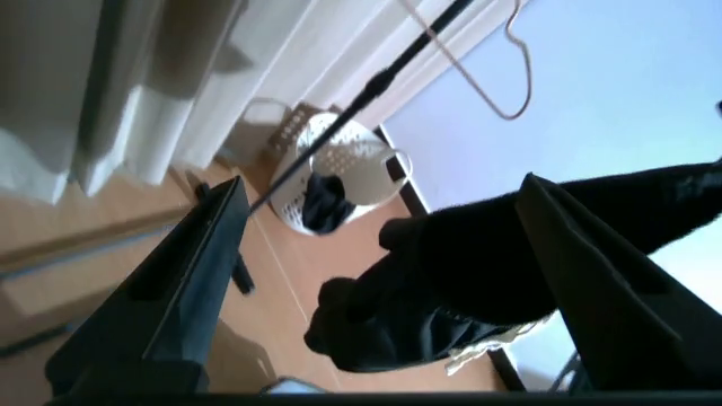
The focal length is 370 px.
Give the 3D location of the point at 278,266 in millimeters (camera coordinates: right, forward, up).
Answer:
(-278, 1300, -221)

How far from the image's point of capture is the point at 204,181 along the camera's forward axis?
4.122 ft

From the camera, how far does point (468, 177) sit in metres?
1.681

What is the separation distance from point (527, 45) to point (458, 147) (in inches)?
19.00

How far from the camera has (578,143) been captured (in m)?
1.363

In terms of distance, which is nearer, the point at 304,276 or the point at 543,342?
the point at 304,276

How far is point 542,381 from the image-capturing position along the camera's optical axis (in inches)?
65.77

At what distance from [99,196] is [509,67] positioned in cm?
148.1

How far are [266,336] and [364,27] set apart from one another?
974 mm

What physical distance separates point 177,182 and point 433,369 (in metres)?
1.247

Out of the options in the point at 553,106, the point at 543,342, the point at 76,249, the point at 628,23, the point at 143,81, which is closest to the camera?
the point at 143,81

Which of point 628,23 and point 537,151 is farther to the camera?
point 537,151

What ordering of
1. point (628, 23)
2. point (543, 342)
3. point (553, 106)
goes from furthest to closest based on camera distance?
point (543, 342), point (553, 106), point (628, 23)

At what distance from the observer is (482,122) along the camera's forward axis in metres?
1.573

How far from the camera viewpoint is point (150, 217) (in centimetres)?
110.5

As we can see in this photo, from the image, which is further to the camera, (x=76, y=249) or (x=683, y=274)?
(x=683, y=274)

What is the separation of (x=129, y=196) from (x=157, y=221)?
10.7 centimetres

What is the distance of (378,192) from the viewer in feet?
4.655

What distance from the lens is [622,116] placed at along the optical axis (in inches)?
49.47

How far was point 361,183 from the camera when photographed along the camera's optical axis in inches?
59.00

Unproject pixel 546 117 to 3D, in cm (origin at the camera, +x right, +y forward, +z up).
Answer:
(72.6, 140.6, 33.1)

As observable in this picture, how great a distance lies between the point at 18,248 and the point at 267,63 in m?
0.746

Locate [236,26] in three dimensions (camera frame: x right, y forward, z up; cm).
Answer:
(-26.0, 79.3, 38.4)
